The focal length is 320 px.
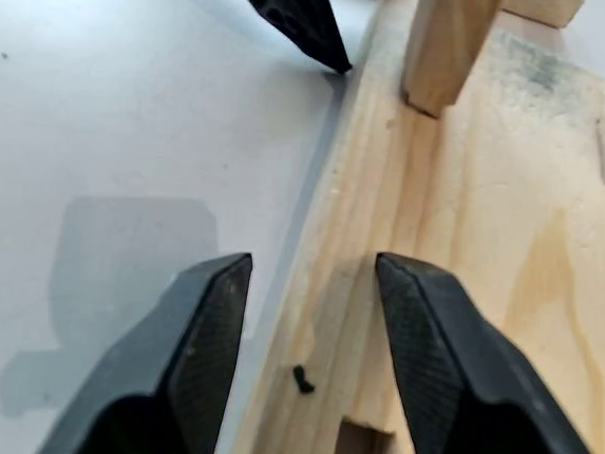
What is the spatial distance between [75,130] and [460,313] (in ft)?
0.441

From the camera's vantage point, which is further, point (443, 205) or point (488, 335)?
point (443, 205)

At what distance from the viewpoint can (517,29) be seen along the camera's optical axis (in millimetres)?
199

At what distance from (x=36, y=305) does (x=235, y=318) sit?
0.202 feet

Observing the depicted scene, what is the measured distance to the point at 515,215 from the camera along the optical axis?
0.389 feet

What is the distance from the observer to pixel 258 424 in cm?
7.9

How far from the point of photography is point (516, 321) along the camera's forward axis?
103mm

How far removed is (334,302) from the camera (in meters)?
0.095

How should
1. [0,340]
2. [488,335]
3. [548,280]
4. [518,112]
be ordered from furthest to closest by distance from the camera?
1. [518,112]
2. [548,280]
3. [0,340]
4. [488,335]

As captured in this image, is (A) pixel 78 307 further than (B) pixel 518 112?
No

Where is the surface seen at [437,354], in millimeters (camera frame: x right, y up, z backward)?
(26, -24, -59)

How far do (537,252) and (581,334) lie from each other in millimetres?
30

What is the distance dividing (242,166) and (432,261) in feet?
0.255

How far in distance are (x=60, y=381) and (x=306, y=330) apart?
0.072 m

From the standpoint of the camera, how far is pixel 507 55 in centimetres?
15.0

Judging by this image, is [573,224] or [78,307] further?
[573,224]

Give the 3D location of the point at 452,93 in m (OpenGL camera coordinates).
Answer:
(0.054, 0.048, -0.119)

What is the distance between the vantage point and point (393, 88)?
12.9cm

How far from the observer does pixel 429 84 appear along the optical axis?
11.9cm

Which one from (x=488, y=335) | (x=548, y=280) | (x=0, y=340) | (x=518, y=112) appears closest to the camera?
(x=488, y=335)

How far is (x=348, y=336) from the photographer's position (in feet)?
0.303

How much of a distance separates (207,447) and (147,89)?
0.412 feet

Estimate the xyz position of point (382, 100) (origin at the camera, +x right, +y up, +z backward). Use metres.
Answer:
(0.031, 0.048, -0.126)
